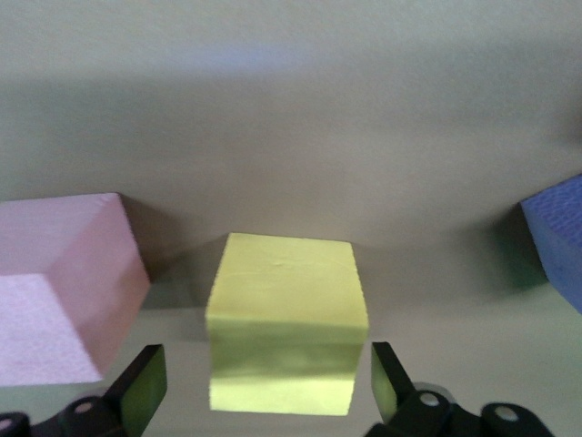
To shift the view from the yellow block at x=284, y=314 toward the pink block at x=64, y=282, should the camera pan left or right?
left

Switching this landscape shot to portrait by rotating it 90 degrees to the left, is the yellow block at x=284, y=314 above or below the pink block at x=64, y=282?
above

Which image half, right or left, should the arm drop a lid in so it is on the other side from the purple cube at x=559, y=237?
left

